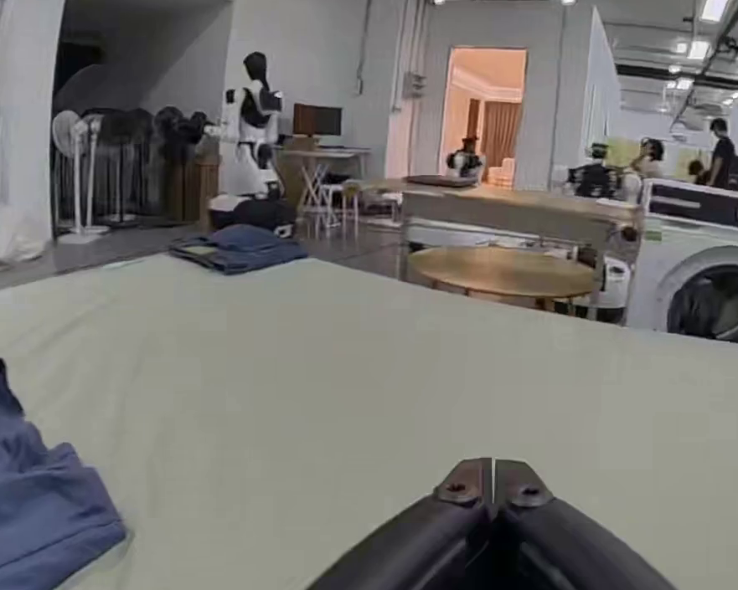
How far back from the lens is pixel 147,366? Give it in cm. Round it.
58
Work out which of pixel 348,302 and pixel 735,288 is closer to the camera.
pixel 348,302
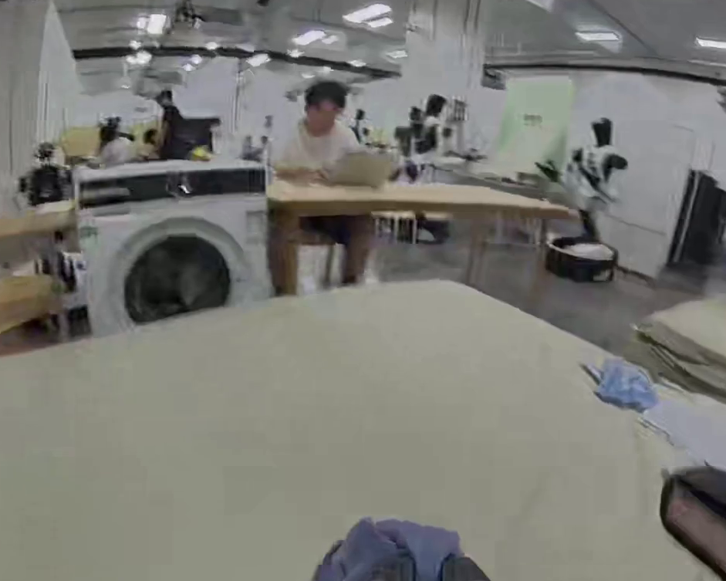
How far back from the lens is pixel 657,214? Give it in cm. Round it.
396
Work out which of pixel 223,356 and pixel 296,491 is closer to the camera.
pixel 296,491
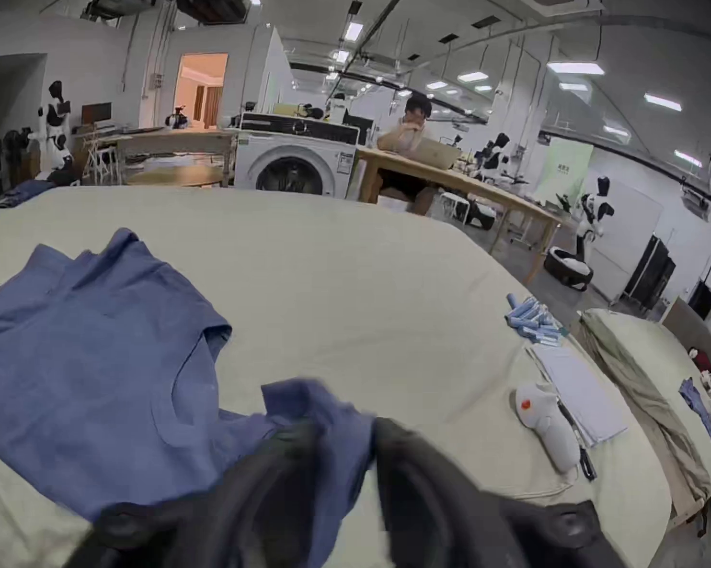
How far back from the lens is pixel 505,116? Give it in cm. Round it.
490
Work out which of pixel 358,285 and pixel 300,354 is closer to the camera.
pixel 300,354
